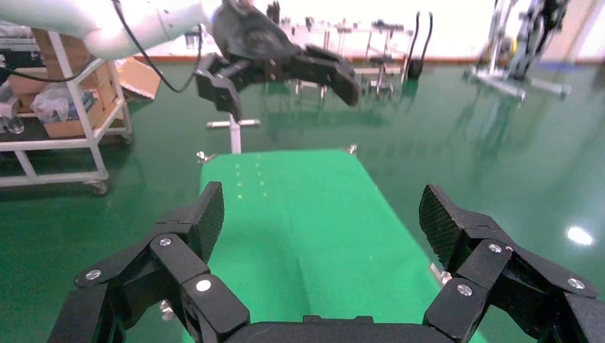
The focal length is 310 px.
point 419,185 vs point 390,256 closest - Point 390,256
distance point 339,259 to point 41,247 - 2.47 metres
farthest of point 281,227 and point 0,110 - Point 0,110
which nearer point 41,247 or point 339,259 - Point 339,259
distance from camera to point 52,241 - 2.31 metres
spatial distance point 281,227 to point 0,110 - 2.65 metres
